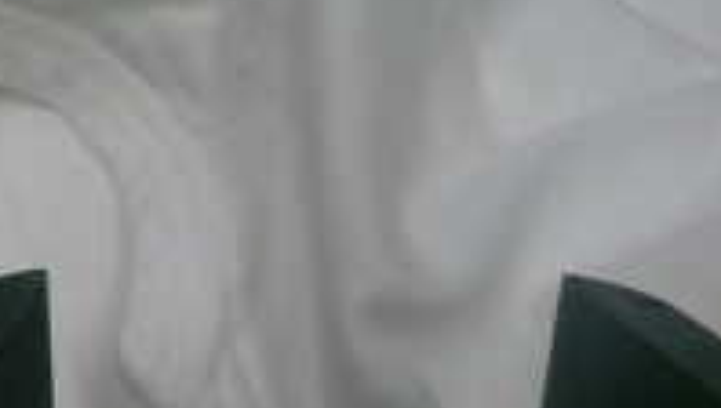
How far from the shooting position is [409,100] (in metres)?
0.168

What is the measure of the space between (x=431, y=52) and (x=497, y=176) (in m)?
0.030

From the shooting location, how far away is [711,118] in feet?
0.607

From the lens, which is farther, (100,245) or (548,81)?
(548,81)

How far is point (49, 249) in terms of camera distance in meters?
0.146

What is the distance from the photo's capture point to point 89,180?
0.157 metres

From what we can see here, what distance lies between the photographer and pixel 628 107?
18.4 centimetres

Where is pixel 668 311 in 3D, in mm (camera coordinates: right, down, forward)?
(33, 12, 92)

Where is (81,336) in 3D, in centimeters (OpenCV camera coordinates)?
(-5.0, 2.4, 13.6)

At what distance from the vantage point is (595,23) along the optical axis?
0.201 m

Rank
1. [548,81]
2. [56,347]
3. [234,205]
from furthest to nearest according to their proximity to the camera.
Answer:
[548,81], [234,205], [56,347]

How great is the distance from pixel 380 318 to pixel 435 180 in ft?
0.109

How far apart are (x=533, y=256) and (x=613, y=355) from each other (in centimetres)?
7.1

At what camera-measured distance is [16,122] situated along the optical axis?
164 millimetres

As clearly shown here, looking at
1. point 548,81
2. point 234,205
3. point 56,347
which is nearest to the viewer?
point 56,347

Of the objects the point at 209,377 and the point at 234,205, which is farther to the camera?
the point at 234,205

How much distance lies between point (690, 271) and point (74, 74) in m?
0.131

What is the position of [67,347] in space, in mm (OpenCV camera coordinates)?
(-52, 26, 134)

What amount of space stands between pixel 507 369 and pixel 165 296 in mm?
63

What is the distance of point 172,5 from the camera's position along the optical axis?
170mm

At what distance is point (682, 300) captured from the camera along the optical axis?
0.154 meters

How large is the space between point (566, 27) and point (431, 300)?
8.5 centimetres
